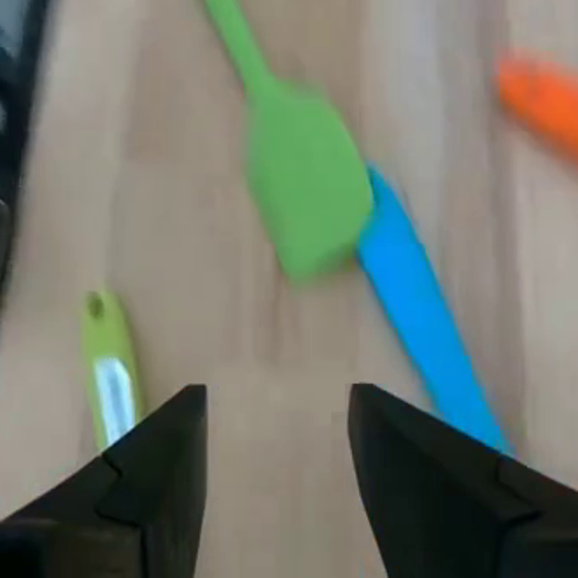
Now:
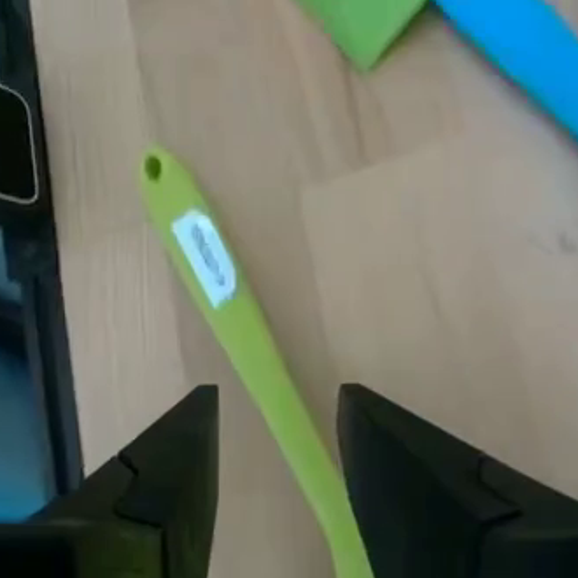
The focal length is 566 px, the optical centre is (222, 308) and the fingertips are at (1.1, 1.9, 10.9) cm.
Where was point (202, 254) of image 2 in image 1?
[112, 398]
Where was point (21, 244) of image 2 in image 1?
out of view
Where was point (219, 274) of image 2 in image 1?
[121, 418]
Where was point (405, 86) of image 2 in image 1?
[321, 311]
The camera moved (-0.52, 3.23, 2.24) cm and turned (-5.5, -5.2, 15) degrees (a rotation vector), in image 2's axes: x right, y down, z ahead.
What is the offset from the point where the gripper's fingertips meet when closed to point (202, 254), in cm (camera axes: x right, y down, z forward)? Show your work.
In image 1: (112, 398)
Lens distortion: small
Corrected for the turn = (112, 398) rotated by (5.5, 5.2, -15) degrees = (184, 361)
Shift in y = 361 - 254 = 107 px
Pixels from centre = 361 - 308 = 53 px
Depth = (focal length * move down - pixels from centre * move ahead) / shift = (566 * 3.23 - 53 * 2.24) / 107 = (1828.18 - 118.72) / 107 = 1709.46 / 107 = 16.0 cm
Right of the camera = (x - centre x) * depth / focal length = (202 - 222) * 16.0 / 566 = -0.6 cm
Down from the camera = (y - centre y) * depth / focal length = (254 - 308) * 16.0 / 566 = -1.5 cm
Offset = (right, down, depth) - fingertips = (-0.6, -1.5, 16.0) - (1.1, 1.9, 10.9) = (-1.7, -3.4, 5.1) cm
Between the fingers? no
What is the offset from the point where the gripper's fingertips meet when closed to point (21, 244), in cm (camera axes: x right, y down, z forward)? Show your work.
In image 1: out of view, so can't triangulate
Estimated depth: about 19.7 cm
Right of the camera = (x - centre x) * depth / focal length = (21 - 222) * 19.7 / 566 = -7.0 cm
Down from the camera = (y - centre y) * depth / focal length = (244 - 308) * 19.7 / 566 = -2.2 cm
Offset = (right, down, depth) - fingertips = (-7.0, -2.2, 19.7) - (1.1, 1.9, 10.9) = (-8.1, -4.1, 8.8) cm
Between the fingers? no
